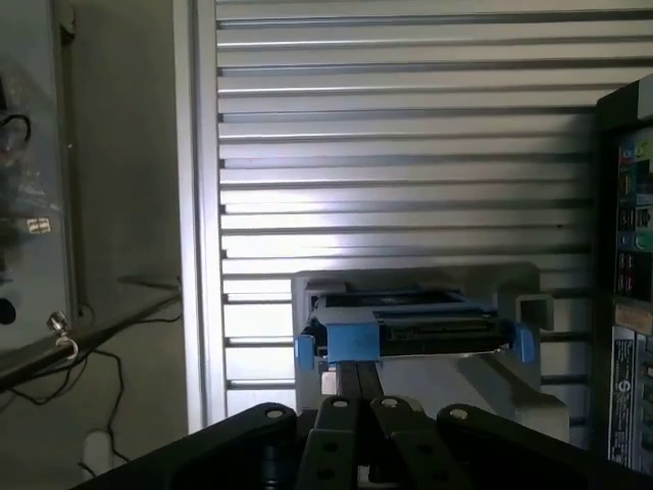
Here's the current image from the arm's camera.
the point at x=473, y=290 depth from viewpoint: 351 millimeters.
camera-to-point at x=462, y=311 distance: 229 millimeters.
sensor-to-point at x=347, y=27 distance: 345 millimeters.
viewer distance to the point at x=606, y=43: 337 millimeters.
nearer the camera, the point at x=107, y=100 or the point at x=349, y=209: The point at x=349, y=209.
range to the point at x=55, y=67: 1041 millimeters.
